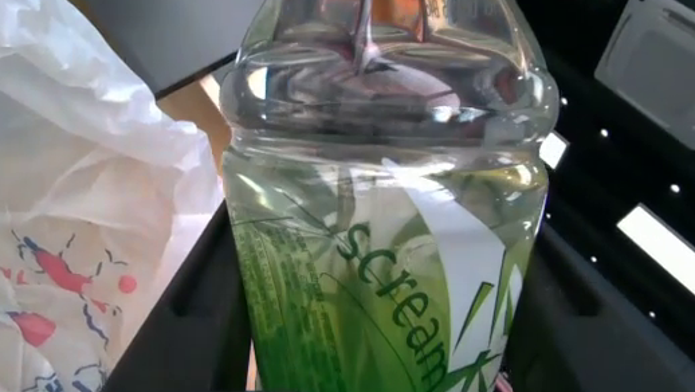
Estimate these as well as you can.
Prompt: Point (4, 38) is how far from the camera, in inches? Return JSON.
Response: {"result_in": 7.8}

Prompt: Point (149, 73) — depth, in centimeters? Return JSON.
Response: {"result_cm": 54.2}

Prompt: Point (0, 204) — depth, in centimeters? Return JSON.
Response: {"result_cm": 26.9}

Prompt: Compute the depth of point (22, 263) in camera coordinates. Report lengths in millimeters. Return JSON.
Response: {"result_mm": 281}

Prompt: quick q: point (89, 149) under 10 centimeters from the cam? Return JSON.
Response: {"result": false}

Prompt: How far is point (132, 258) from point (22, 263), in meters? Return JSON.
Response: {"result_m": 0.090}

